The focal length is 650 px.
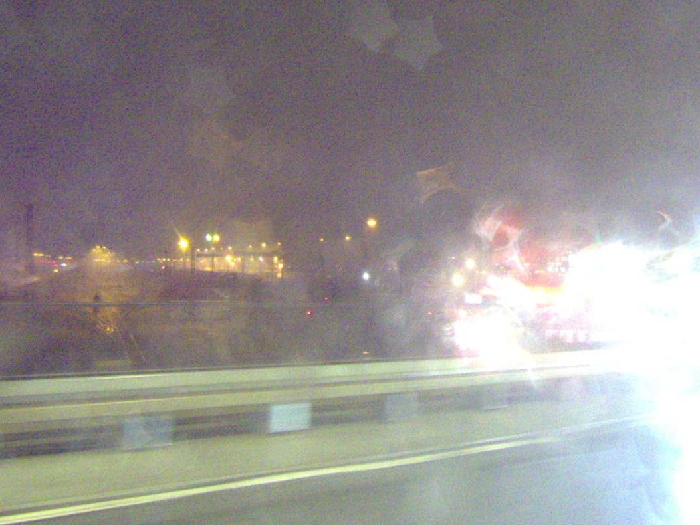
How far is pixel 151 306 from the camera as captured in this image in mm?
8230

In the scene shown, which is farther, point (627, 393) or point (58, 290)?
point (627, 393)

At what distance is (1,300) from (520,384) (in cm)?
648

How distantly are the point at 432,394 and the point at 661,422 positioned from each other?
104 inches

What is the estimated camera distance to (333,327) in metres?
9.70

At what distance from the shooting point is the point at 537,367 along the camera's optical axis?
770 cm

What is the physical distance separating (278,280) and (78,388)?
63.7 meters

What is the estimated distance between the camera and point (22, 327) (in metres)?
7.56

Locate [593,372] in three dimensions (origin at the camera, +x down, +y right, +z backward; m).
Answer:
(1.63, 3.77, -10.03)

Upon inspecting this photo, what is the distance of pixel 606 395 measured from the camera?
842 cm

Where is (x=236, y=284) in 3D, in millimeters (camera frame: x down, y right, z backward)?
(1442, -7775, -45112)

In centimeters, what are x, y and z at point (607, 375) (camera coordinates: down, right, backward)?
(161, 384, -964)

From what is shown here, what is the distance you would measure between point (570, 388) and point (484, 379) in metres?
1.76

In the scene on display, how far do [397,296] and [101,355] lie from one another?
4.44 meters

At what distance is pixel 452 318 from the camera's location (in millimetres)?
10985

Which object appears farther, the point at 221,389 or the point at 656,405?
the point at 656,405

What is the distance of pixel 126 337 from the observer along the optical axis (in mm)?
8056

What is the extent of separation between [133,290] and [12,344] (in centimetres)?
146

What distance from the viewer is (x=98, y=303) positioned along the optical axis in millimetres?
7902

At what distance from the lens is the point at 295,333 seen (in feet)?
30.2

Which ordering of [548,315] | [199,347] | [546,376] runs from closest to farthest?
[199,347], [546,376], [548,315]

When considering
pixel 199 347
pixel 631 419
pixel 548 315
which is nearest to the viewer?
pixel 631 419

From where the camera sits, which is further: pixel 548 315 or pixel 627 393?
pixel 548 315
